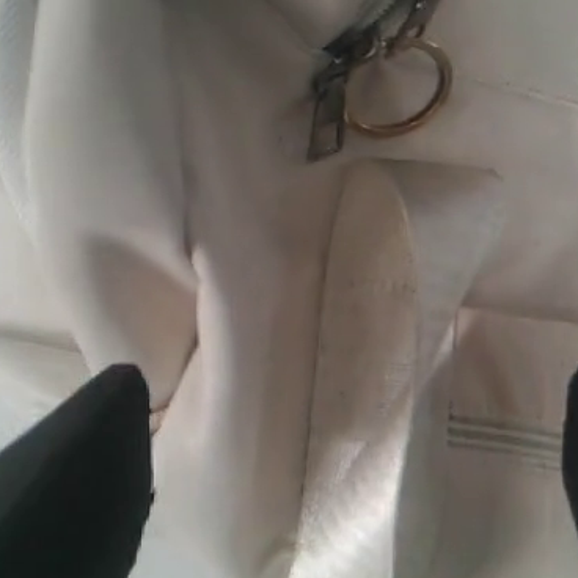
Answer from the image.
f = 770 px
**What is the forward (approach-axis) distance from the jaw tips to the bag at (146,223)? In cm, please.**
3.8 centimetres.

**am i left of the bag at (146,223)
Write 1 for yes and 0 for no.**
0

